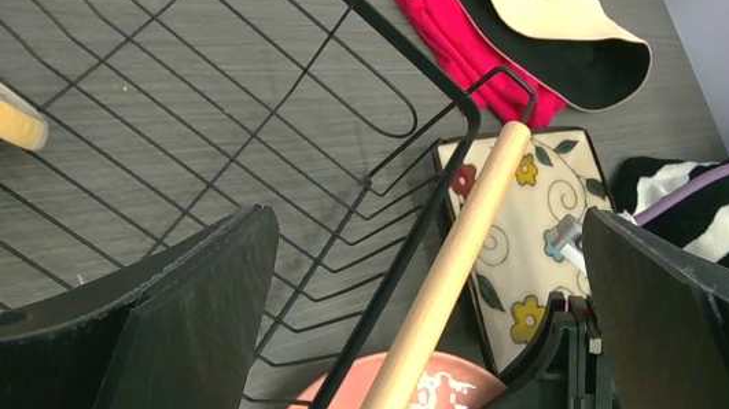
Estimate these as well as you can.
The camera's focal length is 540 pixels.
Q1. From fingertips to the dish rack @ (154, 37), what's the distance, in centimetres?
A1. 37.8 centimeters

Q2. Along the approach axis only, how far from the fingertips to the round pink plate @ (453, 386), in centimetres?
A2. 3.1 centimeters

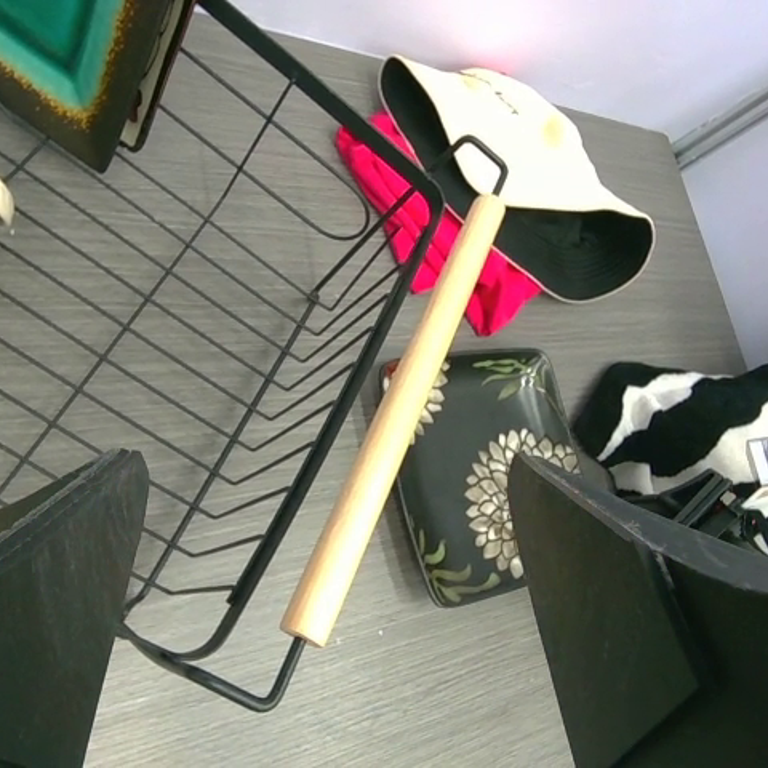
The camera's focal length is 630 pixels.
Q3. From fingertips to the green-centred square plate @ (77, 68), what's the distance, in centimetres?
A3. 35.6 centimeters

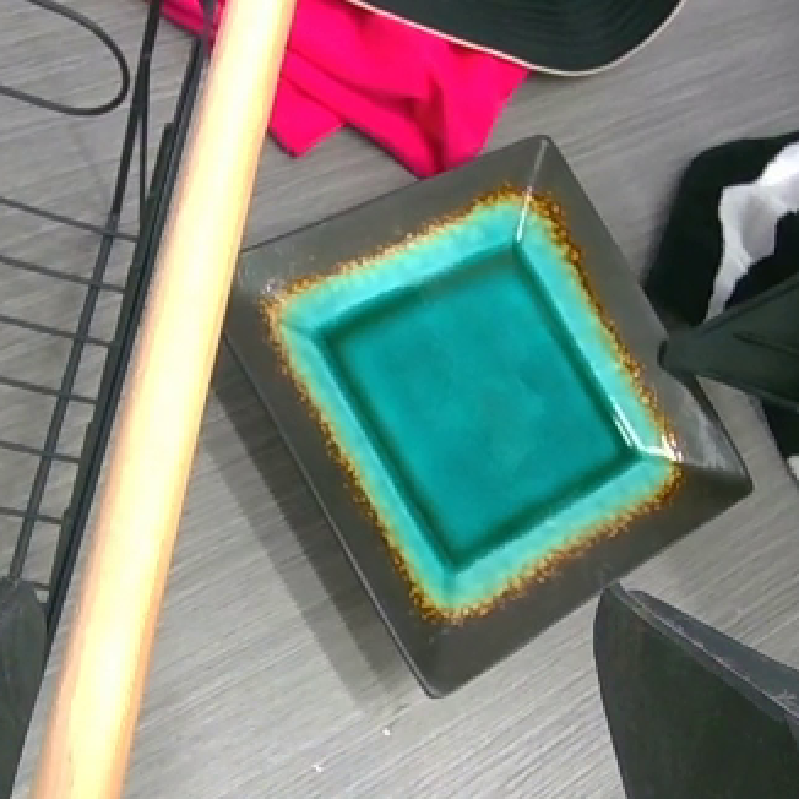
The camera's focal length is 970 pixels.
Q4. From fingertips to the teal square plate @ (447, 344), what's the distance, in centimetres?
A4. 31.6 centimeters

